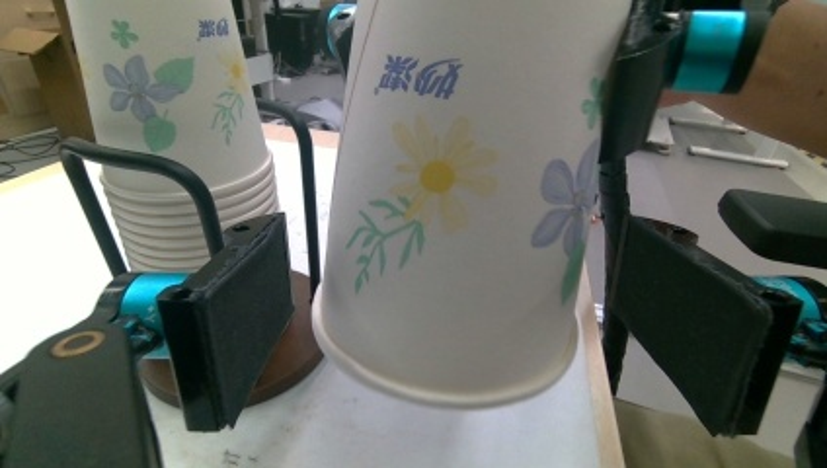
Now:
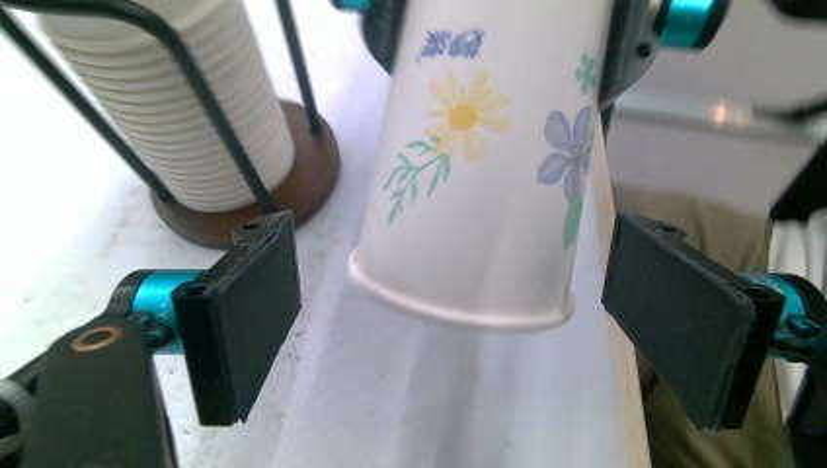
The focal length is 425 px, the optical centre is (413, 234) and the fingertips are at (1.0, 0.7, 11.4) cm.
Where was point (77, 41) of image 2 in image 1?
[124, 191]
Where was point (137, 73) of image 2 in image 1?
[166, 221]
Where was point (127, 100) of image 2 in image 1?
[149, 244]
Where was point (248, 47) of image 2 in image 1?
[269, 209]
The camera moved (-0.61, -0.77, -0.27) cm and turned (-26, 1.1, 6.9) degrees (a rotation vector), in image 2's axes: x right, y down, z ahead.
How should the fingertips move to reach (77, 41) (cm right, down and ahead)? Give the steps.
Same point in image 1: (124, 191)
Lens distortion: small
Without the rotation = (124, 191) rotated by (26, -1.1, -6.9) degrees = (51, 14)
Shift in y = 14 - 41 = -27 px
Pixels from centre = 14 - 234 = -220 px
Depth = (focal length · move down - pixels from centre · move ahead) / shift = (425 · (-0.77) - (-220) · (-0.27)) / (-27) = (-327.25 - 59.4) / (-27) = -386.65 / (-27) = 14.3 cm
Right of the camera ≈ -11.5 cm
Down from the camera ≈ -6.6 cm
Offset = (right, down, depth) - fingertips = (-11.5, -6.6, 14.3) - (1.0, 0.7, 11.4) = (-12.5, -7.3, 2.9) cm
Would the fingertips close on that exact spot? no
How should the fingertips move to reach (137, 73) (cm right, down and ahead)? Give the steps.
Same point in image 1: (166, 221)
Lens distortion: small, but the shift is too small to rely on once the turn is undone
Depth ≈ 15.4 cm
Right of the camera = (x - centre x) · depth / focal length = (137 - 413) · 15.4 / 425 = -10.0 cm
Down from the camera = (y - centre y) · depth / focal length = (73 - 234) · 15.4 / 425 = -5.8 cm
Offset = (right, down, depth) - fingertips = (-10.0, -5.8, 15.4) - (1.0, 0.7, 11.4) = (-11.0, -6.5, 4.0) cm
Would the fingertips close on that exact spot? no
